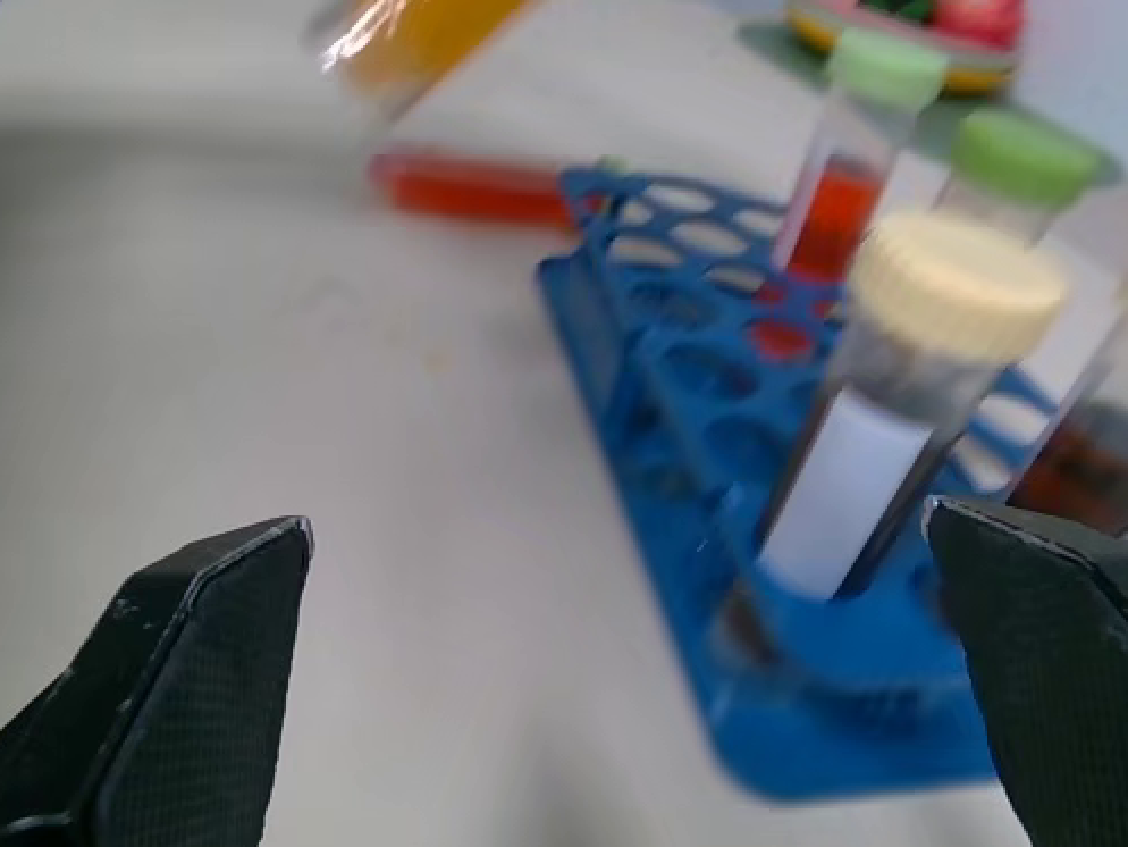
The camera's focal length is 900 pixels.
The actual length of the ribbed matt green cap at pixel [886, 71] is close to 3.4 cm.
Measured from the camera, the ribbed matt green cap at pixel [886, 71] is 26.5 cm away.
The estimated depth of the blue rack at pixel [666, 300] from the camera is 28.7 cm.
